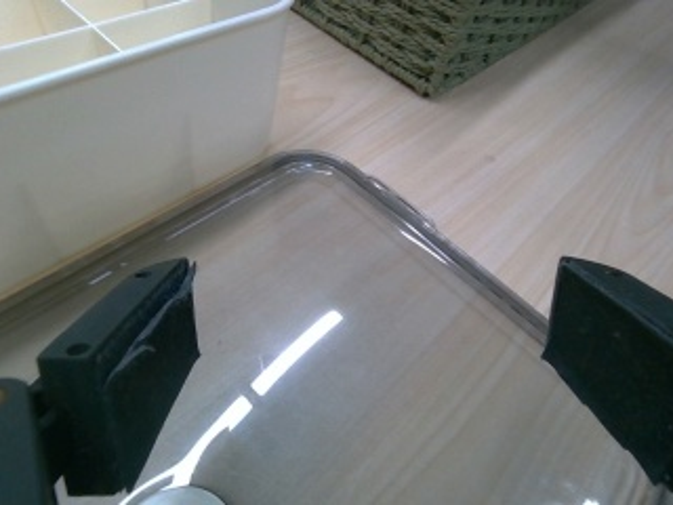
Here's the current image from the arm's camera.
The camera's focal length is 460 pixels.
### Point (22, 234) — depth? Use centimeters. Number only.
14.0

### How far back from point (272, 482) is point (306, 207) along the optical axis? Use centimeters. Number only.
6.7

### How far is point (120, 106) from where the picture was taken? Use centimeters. Number only.
13.4

### Depth difference? point (657, 177) vs. point (423, 434). Use centimeters. Number only.
11.0

### Measure point (657, 177) to point (272, 482), straight line. Use centimeters. Number only.
26.6

### Work out how far point (120, 106) is from point (629, 390). Use centimeters. Number only.
14.3

### How far away from the viewer does point (629, 390) sit? Use centimeters. Number only.
7.4

